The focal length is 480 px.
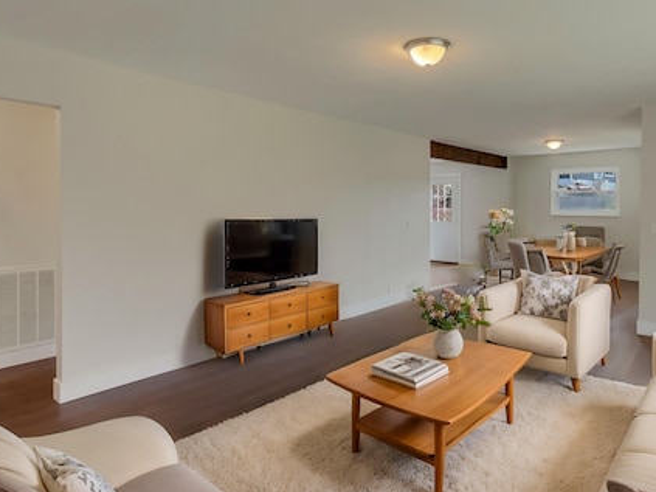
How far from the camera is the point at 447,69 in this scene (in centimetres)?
370

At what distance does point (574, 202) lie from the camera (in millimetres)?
8894

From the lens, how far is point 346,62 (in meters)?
3.60

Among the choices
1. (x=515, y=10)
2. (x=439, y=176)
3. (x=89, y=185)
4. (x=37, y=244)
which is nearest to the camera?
(x=515, y=10)

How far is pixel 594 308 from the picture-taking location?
3.43 meters

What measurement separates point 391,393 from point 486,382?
1.76ft

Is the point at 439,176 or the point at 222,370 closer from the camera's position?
the point at 222,370

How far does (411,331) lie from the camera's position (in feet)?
16.8

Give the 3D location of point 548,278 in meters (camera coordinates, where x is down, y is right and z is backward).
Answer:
(0.28, 1.89, -3.91)

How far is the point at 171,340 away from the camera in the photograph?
419 cm

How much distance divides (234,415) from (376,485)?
1248 mm

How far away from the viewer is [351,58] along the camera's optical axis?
3.49 meters

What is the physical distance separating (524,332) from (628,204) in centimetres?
627

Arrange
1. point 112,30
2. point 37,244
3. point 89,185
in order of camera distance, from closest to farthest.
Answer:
point 112,30
point 89,185
point 37,244

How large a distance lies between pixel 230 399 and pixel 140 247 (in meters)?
1.45

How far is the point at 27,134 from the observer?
180 inches

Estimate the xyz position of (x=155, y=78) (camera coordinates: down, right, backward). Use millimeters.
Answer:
(-1320, -1345, -4030)

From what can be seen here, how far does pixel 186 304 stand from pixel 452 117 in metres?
3.57

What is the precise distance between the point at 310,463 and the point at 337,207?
357 cm

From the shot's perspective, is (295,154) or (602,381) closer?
(602,381)

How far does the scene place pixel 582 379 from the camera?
3448 millimetres

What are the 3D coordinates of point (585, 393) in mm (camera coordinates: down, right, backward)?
(1054, 1844, -3198)

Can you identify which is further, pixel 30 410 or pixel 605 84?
pixel 605 84
